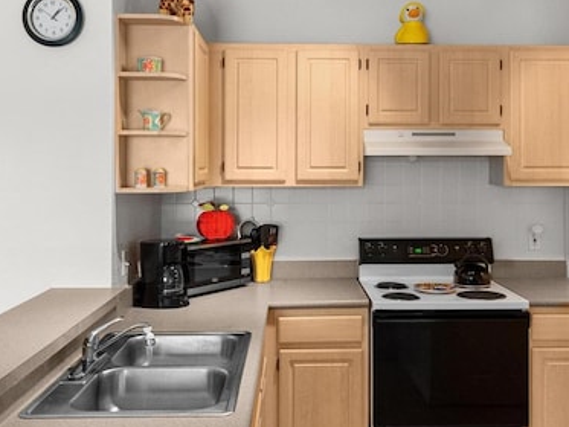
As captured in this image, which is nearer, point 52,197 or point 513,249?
point 52,197

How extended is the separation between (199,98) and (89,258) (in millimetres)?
858

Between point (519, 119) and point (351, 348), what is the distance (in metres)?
1.44

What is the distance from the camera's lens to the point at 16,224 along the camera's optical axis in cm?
272

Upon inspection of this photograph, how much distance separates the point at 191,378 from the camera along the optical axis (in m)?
2.11

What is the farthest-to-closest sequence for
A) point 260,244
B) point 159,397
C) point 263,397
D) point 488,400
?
point 260,244 → point 488,400 → point 263,397 → point 159,397

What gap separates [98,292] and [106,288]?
44mm

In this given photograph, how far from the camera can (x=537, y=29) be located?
11.9 ft

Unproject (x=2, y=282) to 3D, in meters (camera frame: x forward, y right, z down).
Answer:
(2.73, -1.13, 0.28)

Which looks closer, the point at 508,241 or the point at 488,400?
the point at 488,400

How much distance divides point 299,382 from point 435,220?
121 cm

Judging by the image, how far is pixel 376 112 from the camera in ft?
11.0

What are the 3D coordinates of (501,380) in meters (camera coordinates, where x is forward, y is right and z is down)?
(3.02, 0.99, 0.76)

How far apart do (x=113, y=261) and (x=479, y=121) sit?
1907 millimetres

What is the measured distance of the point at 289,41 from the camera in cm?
361

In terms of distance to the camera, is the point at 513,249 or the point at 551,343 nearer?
the point at 551,343

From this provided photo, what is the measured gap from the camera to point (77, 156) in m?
2.70

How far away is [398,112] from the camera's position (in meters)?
3.34

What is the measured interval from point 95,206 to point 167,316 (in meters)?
0.53

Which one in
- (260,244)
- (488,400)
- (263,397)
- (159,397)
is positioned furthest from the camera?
(260,244)

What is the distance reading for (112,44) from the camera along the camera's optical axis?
8.80ft

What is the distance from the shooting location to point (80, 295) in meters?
2.64

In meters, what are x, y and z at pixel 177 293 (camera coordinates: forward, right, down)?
(2.93, -0.46, 0.35)
